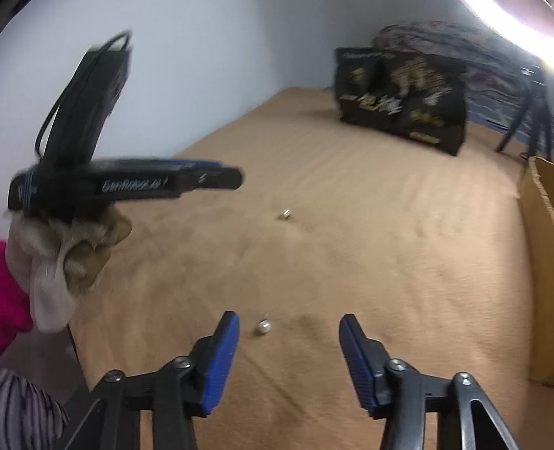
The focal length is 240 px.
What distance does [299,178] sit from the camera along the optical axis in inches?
11.90

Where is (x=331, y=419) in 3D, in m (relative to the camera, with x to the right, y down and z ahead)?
(0.033, 0.119, 0.111)

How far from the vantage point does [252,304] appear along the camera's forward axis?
18.8cm

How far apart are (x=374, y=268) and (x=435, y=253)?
6.1 centimetres

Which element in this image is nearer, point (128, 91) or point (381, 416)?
point (381, 416)

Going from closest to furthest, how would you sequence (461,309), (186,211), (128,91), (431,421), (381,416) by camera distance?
1. (381,416)
2. (431,421)
3. (461,309)
4. (186,211)
5. (128,91)

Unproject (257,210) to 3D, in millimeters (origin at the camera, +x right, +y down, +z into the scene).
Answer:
(-21, -17, 273)

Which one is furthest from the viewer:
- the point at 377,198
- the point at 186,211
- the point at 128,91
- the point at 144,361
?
the point at 128,91

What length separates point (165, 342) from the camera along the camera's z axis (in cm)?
17.8

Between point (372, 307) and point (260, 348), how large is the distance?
88mm

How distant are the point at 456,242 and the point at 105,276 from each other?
410 millimetres

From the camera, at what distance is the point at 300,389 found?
13.1cm

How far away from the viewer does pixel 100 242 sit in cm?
14.9

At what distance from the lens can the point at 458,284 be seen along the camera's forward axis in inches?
5.97

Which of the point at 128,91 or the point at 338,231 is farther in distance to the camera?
the point at 128,91

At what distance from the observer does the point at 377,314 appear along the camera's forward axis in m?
0.156

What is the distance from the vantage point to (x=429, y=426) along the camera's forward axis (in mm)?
88

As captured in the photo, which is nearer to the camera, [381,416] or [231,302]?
[381,416]

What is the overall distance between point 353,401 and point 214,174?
0.186m

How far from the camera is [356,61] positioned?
0.334m

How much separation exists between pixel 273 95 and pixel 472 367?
28.01 inches

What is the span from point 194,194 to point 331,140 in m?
0.227

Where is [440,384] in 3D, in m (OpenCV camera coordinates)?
(0.058, 0.054, 0.057)
